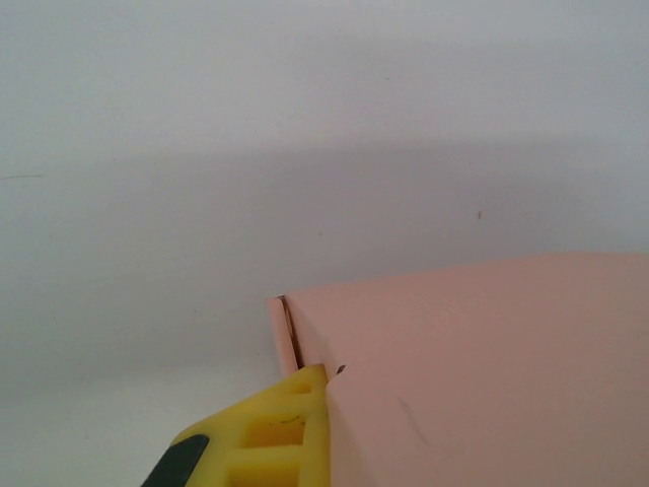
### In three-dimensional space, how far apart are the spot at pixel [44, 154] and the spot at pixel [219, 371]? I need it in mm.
136

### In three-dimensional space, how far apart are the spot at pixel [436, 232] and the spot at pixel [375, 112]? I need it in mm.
81

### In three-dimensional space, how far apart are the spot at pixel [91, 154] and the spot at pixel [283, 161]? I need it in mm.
96

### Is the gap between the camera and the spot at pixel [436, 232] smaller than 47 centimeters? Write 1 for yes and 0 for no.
1

